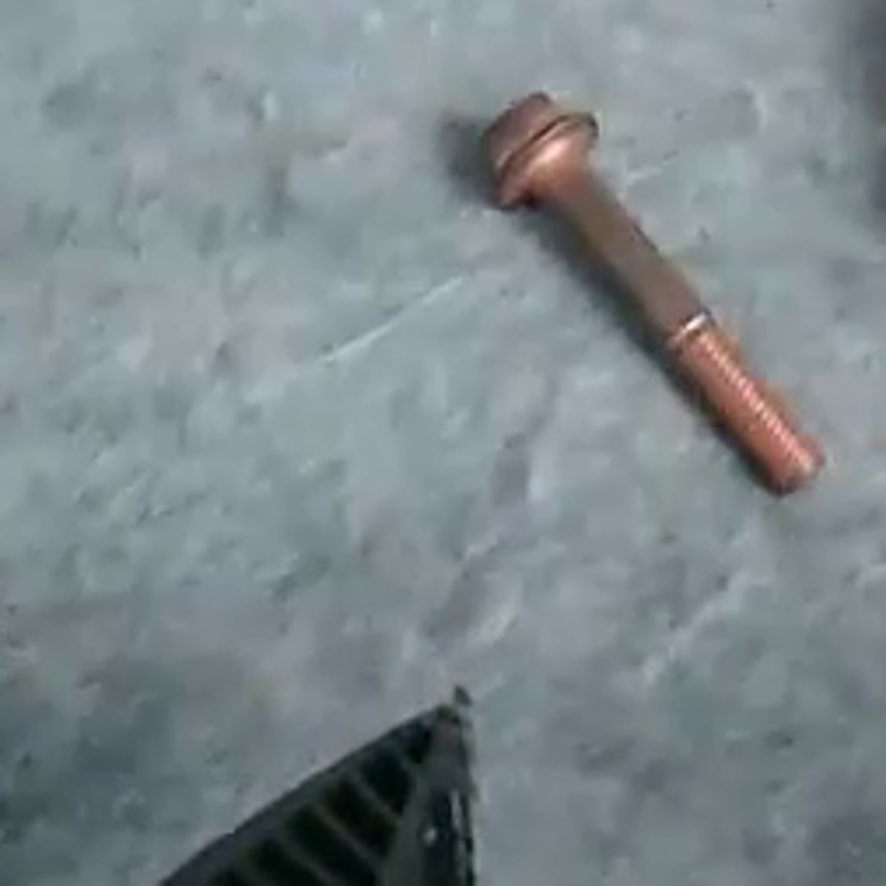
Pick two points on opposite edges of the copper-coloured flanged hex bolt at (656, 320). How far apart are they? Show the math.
Actual size ≈ 7.3 cm
Edge pixels: (512, 110), (772, 488)
Apparent size = sqrt((772 - 512)^2 + (488 - 110)^2) = 459 px
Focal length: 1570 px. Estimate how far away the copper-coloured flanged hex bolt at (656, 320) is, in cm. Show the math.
Distance from the camera = focal length * actual size / apparent size = 1570 * 7.3 / 459 = 25.0 cm
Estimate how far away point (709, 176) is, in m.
0.277
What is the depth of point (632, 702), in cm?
22.0
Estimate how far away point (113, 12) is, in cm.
26.4
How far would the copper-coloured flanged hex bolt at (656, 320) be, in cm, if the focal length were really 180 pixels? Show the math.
Distance from the camera = focal length * actual size / apparent size = 180 * 7.3 / 459 = 2.9 cm
